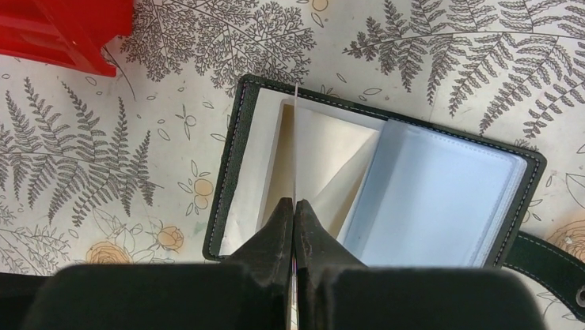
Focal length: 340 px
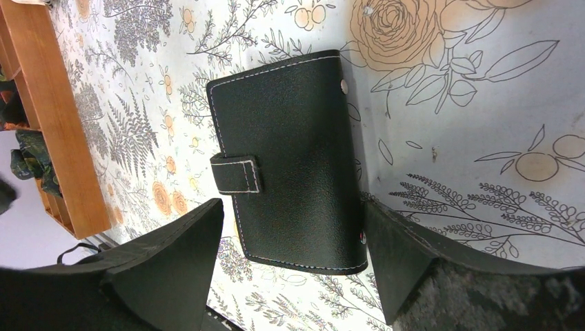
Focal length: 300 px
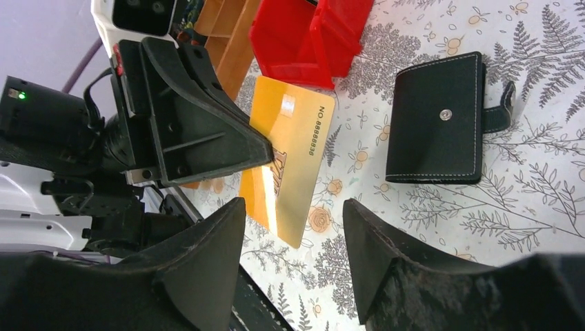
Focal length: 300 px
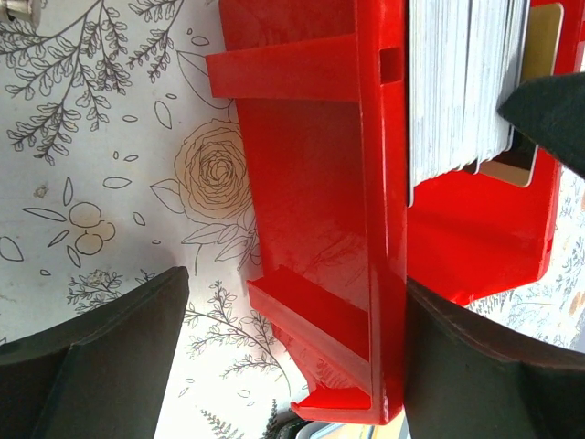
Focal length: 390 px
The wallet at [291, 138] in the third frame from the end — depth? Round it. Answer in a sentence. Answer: The distance from the camera to the wallet at [291, 138] in the third frame from the end is 14 centimetres.
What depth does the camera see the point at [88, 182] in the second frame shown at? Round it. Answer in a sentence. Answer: Seen from the camera, the point at [88, 182] in the second frame shown lies at a depth of 46 centimetres.
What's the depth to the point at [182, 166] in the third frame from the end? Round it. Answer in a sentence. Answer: The z-distance from the camera to the point at [182, 166] in the third frame from the end is 27 centimetres.
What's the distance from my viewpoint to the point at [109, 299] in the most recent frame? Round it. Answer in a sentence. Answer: Measured from the camera, the point at [109, 299] in the most recent frame is 14 centimetres away.
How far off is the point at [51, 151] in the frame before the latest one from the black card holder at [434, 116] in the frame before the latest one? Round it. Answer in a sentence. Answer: Measured point to point, the black card holder at [434, 116] in the frame before the latest one and the point at [51, 151] in the frame before the latest one are 30 centimetres apart.
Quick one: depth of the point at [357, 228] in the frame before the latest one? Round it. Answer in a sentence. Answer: Looking through the camera, the point at [357, 228] in the frame before the latest one is about 12 centimetres away.
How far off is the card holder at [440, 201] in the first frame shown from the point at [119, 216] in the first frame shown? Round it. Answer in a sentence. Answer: The actual distance between the point at [119, 216] in the first frame shown and the card holder at [440, 201] in the first frame shown is close to 20 centimetres.
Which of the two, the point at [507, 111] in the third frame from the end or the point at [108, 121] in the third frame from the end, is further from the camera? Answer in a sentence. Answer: Between the point at [108, 121] in the third frame from the end and the point at [507, 111] in the third frame from the end, the one that lies farther from the camera is the point at [108, 121] in the third frame from the end.
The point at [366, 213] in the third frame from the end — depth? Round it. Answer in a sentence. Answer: Seen from the camera, the point at [366, 213] in the third frame from the end lies at a depth of 14 centimetres.
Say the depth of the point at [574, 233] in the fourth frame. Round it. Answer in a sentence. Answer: The image puts the point at [574, 233] in the fourth frame at a depth of 48 centimetres.
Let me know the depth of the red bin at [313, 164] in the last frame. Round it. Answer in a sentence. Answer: In camera coordinates, the red bin at [313, 164] in the last frame has a depth of 12 centimetres.
